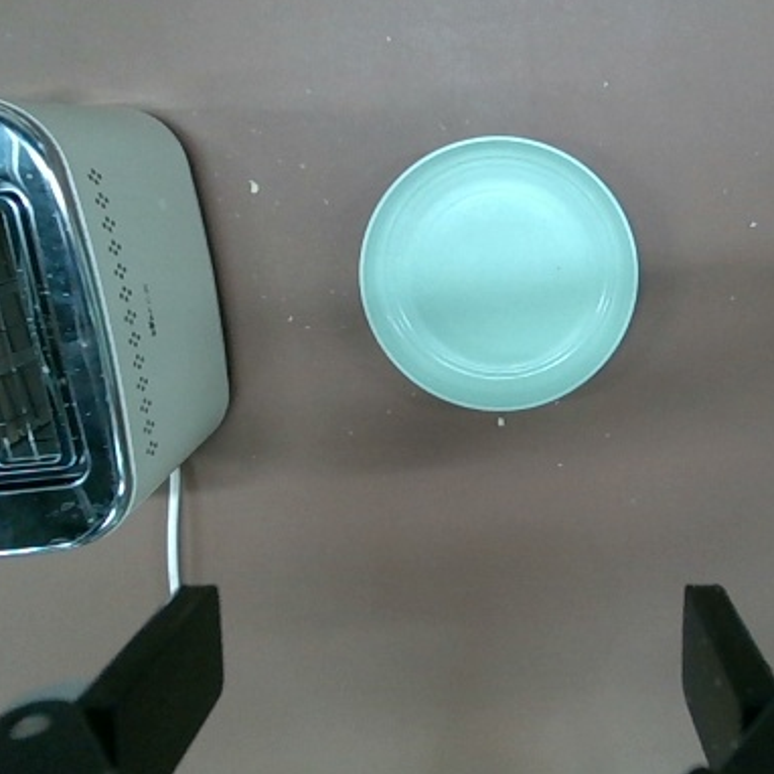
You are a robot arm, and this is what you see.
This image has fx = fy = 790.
To extend this photo's scene beyond the gripper, continuing away from the toaster, should I add canvas on the right or left edge?
a: left
b: right
b: right
To protect a centred gripper from the toaster, on which side should a bumper pad go, right or left?
a: left
b: right
a: left
